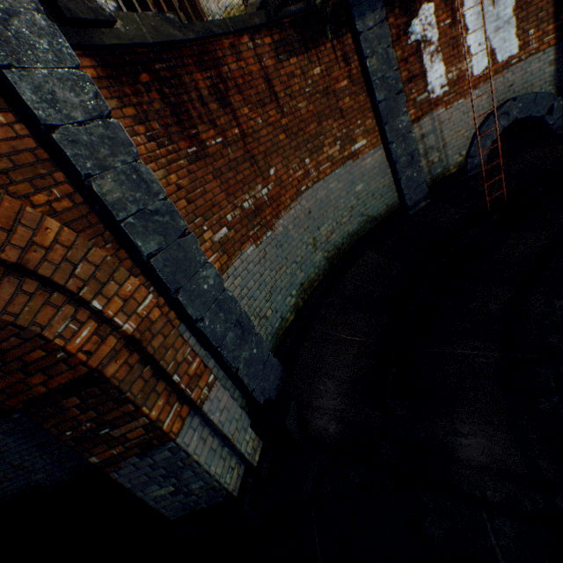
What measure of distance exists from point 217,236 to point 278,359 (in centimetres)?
194

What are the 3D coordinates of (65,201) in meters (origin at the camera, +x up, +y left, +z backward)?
(0.63, 1.70, -2.21)

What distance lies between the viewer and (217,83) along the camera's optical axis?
3.83 meters

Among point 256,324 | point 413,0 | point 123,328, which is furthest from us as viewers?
point 413,0

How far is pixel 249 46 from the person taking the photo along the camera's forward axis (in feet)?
13.6

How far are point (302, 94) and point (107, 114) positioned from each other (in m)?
3.46

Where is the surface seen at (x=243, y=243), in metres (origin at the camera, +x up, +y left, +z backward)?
(0.54, 0.54, -3.98)

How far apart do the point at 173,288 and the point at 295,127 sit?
364 centimetres

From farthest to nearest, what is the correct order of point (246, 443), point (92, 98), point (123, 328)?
point (246, 443) > point (92, 98) > point (123, 328)

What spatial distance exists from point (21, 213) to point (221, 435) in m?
2.59

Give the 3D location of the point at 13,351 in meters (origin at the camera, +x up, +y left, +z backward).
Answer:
(-0.48, 1.83, -1.93)

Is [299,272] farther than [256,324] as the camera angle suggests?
Yes

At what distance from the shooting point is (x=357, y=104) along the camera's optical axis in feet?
17.9

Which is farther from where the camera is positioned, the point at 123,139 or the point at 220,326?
the point at 220,326

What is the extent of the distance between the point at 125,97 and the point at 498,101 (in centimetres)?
753

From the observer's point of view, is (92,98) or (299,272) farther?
(299,272)

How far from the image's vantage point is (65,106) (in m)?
2.19

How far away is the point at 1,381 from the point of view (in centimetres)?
207

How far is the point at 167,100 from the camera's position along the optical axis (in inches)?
129

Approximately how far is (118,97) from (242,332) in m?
2.79

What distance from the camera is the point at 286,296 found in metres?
4.64

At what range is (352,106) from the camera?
213 inches

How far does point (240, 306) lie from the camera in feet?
11.4
